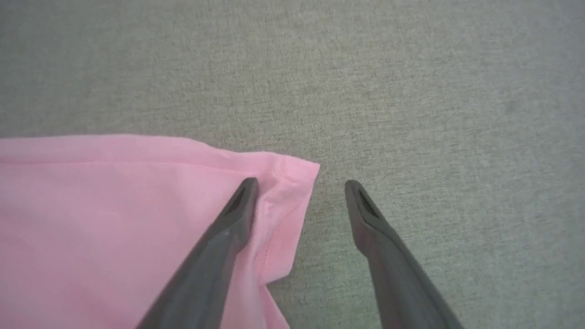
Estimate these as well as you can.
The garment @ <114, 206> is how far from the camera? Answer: approximately 10.8 cm
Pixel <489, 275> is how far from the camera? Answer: approximately 10.6 cm
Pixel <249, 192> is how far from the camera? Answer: approximately 9.3 cm
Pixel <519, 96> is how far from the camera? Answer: approximately 12.5 cm
